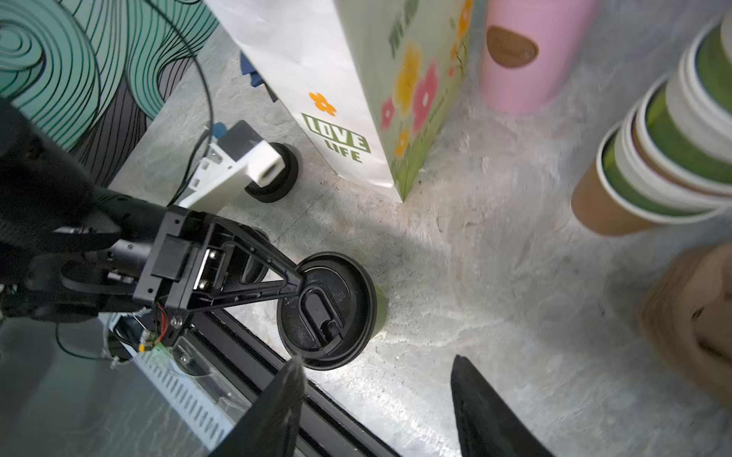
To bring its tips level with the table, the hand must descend 0.213 metres.
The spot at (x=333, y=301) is 0.120 metres above the table.
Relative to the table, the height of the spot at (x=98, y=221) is 0.199 metres.
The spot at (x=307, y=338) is 0.120 metres above the table.
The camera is 0.315 metres above the table.
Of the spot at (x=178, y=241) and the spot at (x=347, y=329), the spot at (x=347, y=329) is lower.
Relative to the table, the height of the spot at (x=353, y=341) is 0.115 metres.
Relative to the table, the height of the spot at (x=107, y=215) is 0.196 metres.
